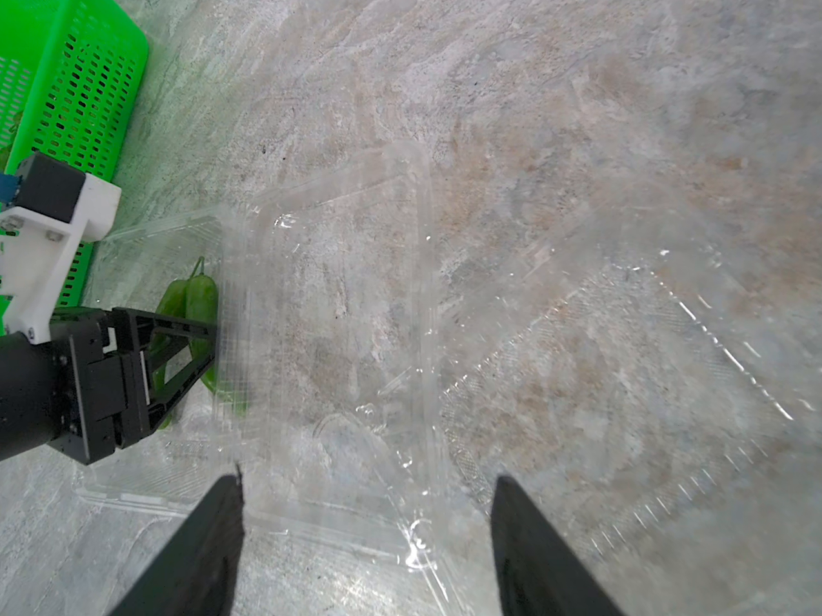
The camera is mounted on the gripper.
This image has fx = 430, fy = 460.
vertical gripper-frame offset to the green basket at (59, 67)? Answer in a sentence.
=> In the tool frame, the up-or-down offset from the tool line to the green basket is 5.5cm up.
How far does the green basket sit to either side of the jaws? Answer in a sentence.
=> The arm's lateral step to align the jaws with the green basket is 26.4cm to the left.
How much does the wrist need to advance for the fingertips to be even with the green basket? Answer in a sentence.
=> Along the tool axis, the green basket sits beyond the tool tip by 32.1cm.
